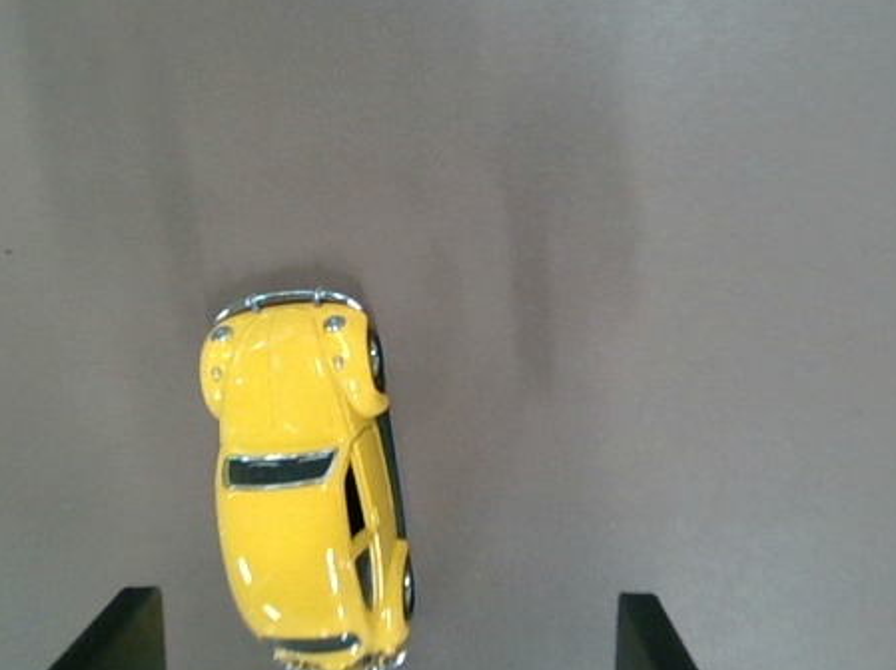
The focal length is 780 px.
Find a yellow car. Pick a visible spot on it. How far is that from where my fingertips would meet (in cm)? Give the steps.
Where the fingertips would meet: pixel (397, 609), depth ≈ 16.4 cm
Yellow car: pixel (312, 529), depth ≈ 18.6 cm
Forward = object depth - fingertip depth = 18.6 - 16.4 = 2.2 cm
Right of the fingertips ≈ -2.2 cm
Down from the fingertips ≈ -1.1 cm
Total distance = √(forward² + right² + down²) = √(2.2² + (-2.2)² + (-1.1)²) = 3.3 cm
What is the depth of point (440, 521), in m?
0.220
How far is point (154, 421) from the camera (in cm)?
22.4
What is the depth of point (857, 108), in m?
0.185
